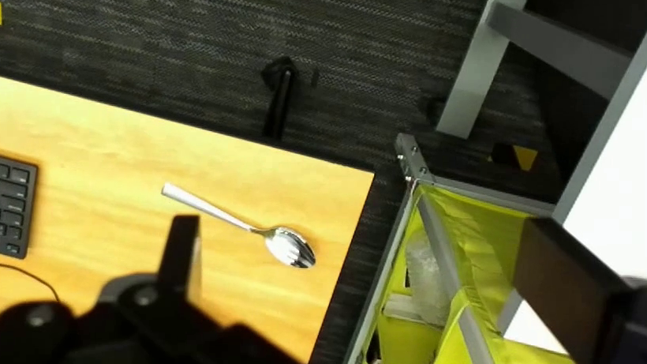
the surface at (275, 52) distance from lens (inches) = 54.5
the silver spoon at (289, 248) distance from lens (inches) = 26.6
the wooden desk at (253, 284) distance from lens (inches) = 27.6
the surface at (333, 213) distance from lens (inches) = 26.1
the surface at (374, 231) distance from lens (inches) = 61.6
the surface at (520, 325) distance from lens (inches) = 28.7
